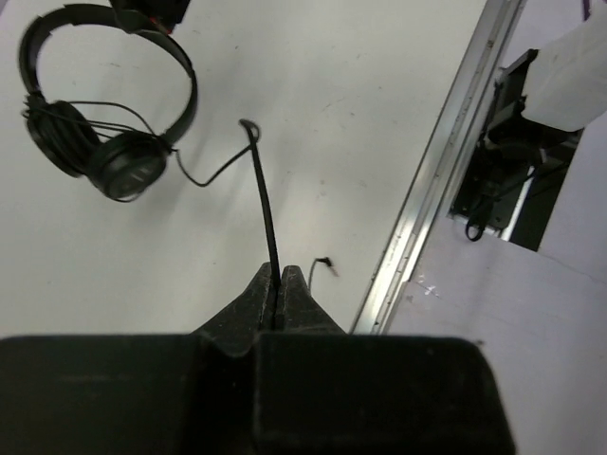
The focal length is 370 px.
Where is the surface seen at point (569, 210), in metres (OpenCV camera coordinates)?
(0.335, -0.025, 0.451)

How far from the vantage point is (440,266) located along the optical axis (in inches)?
18.08

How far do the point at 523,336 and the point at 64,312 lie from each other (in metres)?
0.60

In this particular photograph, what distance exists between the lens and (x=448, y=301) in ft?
1.49

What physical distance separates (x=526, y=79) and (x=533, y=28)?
219 mm

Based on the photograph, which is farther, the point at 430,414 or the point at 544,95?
the point at 544,95

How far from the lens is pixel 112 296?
0.51 metres

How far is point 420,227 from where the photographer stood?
47.2 centimetres

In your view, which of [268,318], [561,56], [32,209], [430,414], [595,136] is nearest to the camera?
[430,414]

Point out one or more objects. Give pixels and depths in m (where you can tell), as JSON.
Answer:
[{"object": "thin cord", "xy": [264, 190]}, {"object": "plug", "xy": [327, 262], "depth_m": 0.480}]

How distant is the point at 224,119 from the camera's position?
0.52 m

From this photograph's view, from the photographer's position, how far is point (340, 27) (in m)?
0.51

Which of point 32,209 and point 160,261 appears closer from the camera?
point 160,261

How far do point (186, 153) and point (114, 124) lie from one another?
122mm

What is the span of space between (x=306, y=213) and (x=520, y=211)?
0.27 m

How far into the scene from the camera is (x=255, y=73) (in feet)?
1.71

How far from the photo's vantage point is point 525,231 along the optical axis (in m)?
0.45

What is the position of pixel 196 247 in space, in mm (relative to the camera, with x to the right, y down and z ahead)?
(-135, 23, 506)
